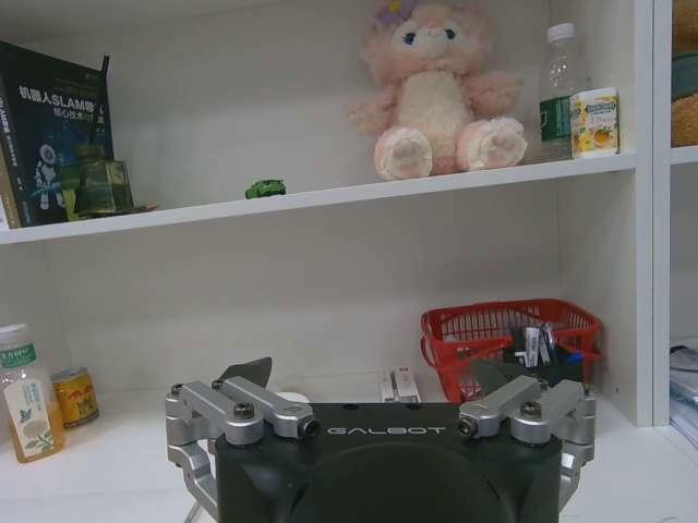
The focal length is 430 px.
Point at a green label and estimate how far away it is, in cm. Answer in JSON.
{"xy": [556, 124], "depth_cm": 57.7}
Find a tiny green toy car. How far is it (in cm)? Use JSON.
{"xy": [267, 187], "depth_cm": 57.7}
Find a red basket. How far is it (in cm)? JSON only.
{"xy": [473, 331], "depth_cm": 77.0}
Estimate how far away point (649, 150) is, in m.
0.487
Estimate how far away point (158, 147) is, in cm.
77.5
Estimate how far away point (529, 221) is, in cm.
74.2
